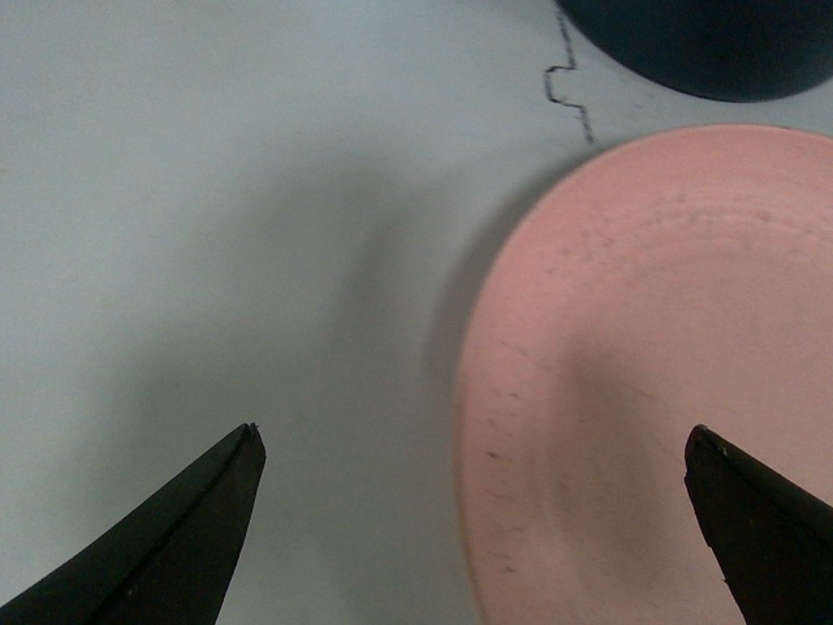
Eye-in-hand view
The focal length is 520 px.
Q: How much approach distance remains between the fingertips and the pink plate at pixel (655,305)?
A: roughly 8 centimetres
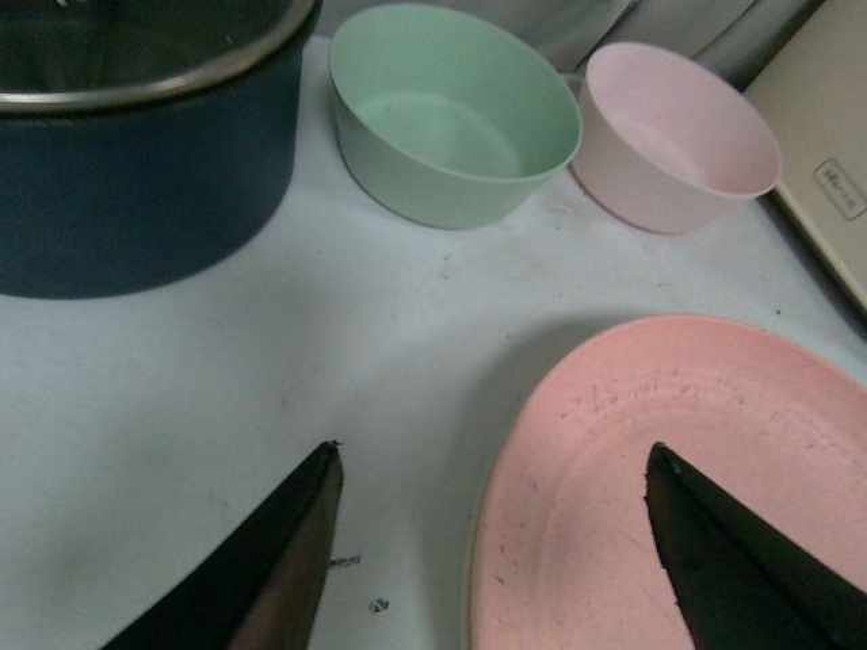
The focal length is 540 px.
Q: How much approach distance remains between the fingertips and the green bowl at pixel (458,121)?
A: roughly 24 centimetres
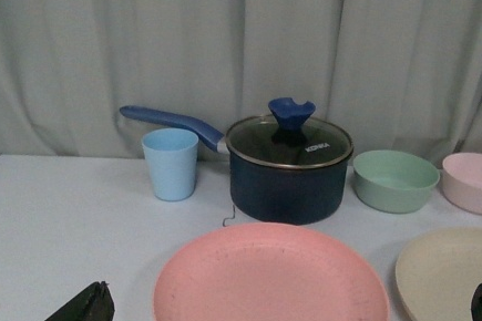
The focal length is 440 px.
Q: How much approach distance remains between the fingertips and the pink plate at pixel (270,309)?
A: roughly 25 centimetres
